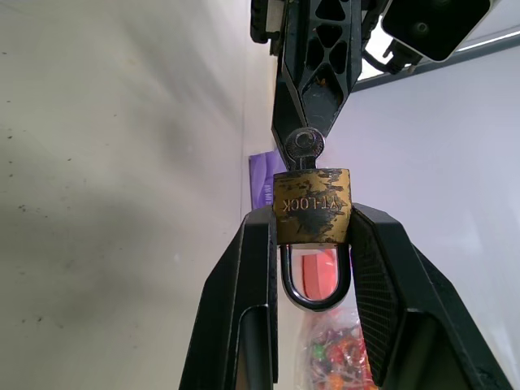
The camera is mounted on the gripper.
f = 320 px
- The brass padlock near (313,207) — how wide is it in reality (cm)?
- Close to 2.3 cm.
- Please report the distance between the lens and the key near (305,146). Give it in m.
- That's 0.105 m.
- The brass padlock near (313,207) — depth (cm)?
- Roughly 9.4 cm.
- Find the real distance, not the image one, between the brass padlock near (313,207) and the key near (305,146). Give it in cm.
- ~2.2 cm
